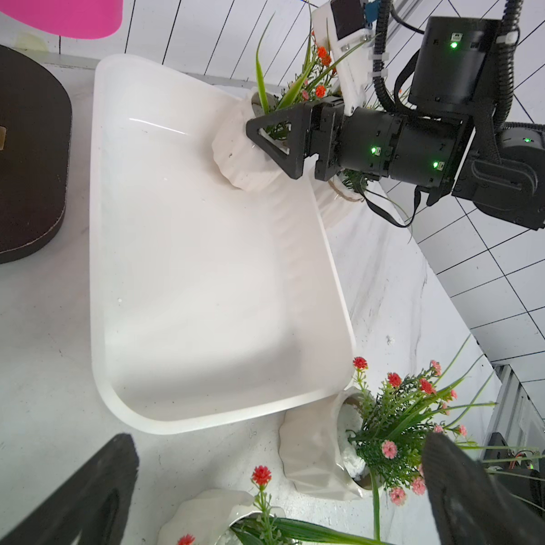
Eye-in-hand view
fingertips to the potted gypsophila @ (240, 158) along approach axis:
32 centimeters.
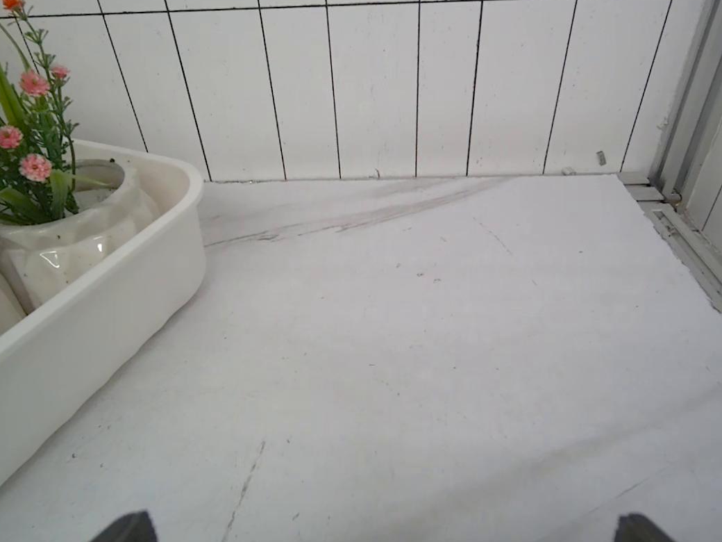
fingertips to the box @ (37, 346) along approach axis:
10 centimeters.
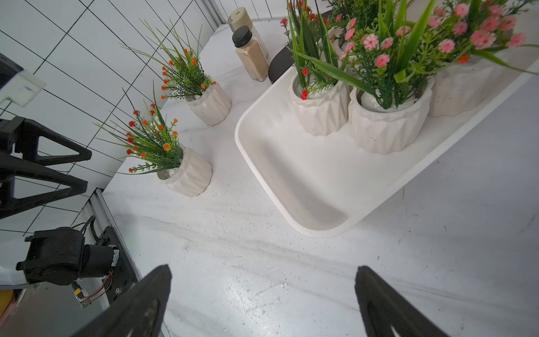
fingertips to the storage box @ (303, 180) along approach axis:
22 centimeters.
